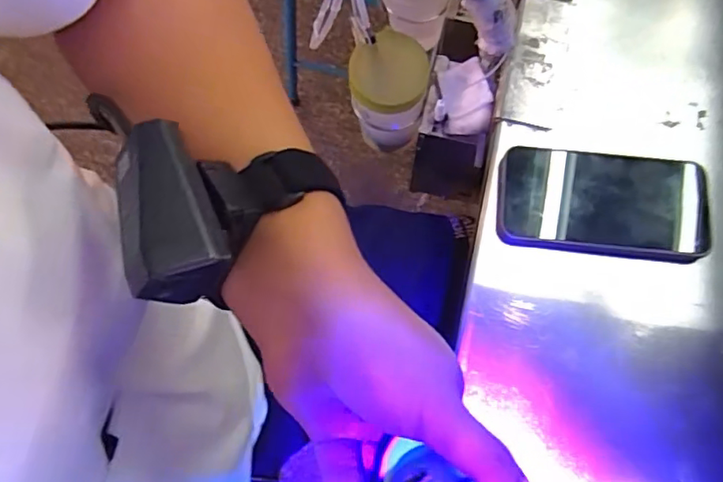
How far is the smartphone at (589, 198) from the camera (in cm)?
44.3
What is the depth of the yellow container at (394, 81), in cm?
56.3
